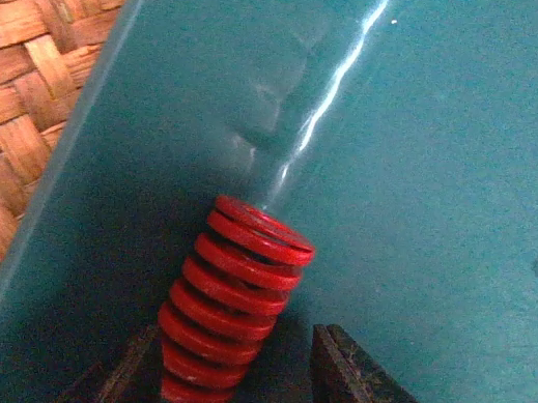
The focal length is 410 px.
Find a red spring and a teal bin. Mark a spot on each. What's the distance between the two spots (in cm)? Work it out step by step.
Red spring: pixel (227, 299), depth ≈ 9.9 cm
Teal bin: pixel (361, 92), depth ≈ 11.4 cm
Gap in the image plane ≈ 6.6 cm
Depth gap = 11.4 - 9.9 = 1.5 cm
Straight-line distance = √(gap in the image plane² + depth gap²) = √(6.6² + 1.5²) = 6.8 cm
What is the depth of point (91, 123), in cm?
8.2
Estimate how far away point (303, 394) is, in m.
0.11
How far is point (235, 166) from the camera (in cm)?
11.3
